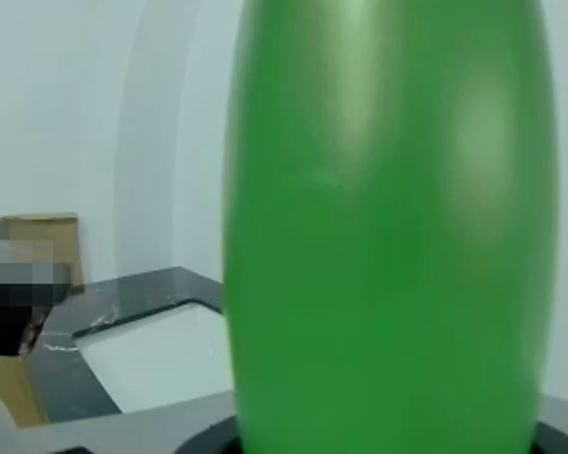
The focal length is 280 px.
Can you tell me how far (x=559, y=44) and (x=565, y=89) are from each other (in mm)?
87

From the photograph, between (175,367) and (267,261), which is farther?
(175,367)

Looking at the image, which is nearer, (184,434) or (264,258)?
(264,258)

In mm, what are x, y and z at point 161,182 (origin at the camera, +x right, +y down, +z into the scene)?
(-393, -139, 947)

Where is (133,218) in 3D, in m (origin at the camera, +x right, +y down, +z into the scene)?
(-0.462, -0.026, 0.898)

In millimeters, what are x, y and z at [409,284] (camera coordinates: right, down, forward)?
(17, 8, 36)

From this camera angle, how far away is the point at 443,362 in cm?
3.5

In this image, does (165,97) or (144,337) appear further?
(165,97)

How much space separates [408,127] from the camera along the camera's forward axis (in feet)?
0.115

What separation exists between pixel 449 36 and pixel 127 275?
1016 millimetres

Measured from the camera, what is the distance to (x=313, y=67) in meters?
0.041

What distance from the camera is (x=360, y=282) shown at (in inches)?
1.49

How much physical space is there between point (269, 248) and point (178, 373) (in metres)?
0.507

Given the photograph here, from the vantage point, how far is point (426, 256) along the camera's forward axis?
0.035 m

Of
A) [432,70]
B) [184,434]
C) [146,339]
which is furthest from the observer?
[146,339]

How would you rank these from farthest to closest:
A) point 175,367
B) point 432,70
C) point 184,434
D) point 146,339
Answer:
point 146,339
point 175,367
point 184,434
point 432,70

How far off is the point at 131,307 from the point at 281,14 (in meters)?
0.744

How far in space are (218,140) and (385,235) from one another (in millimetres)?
839

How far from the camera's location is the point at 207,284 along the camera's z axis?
0.834 m

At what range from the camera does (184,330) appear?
0.611 metres

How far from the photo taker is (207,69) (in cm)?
85.5

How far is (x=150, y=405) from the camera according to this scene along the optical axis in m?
0.372

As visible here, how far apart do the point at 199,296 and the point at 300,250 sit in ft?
2.506
